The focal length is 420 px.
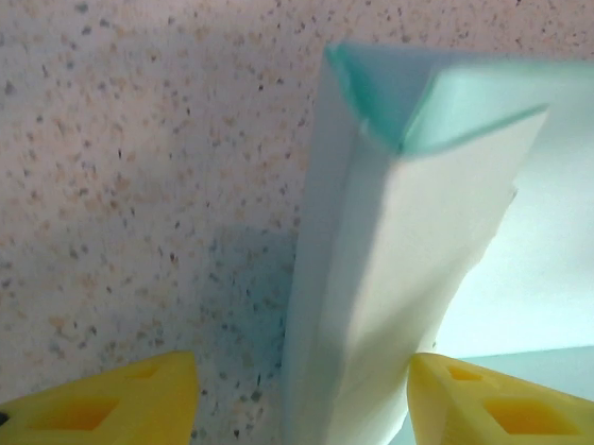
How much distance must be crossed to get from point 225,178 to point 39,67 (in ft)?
0.227

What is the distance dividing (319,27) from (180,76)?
0.063 m

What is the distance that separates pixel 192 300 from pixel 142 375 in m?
0.052

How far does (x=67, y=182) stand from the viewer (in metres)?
0.127

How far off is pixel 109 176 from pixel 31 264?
0.034 metres

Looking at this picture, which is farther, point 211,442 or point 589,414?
point 211,442

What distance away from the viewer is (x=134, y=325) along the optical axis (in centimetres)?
12.3

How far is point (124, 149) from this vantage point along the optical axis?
0.441 ft

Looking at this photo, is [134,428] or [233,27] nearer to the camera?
[134,428]

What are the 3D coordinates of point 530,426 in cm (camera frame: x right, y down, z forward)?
(4.0, 3.5, 7.0)

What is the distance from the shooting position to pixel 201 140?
14.3 cm

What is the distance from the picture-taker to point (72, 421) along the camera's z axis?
0.070 m

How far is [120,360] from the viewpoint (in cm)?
11.9

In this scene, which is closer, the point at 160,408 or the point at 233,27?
the point at 160,408

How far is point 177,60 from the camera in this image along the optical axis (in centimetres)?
14.8

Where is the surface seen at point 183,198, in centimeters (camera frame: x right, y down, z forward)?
(-3.7, -0.8, 13.6)

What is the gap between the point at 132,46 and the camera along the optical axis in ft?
0.471
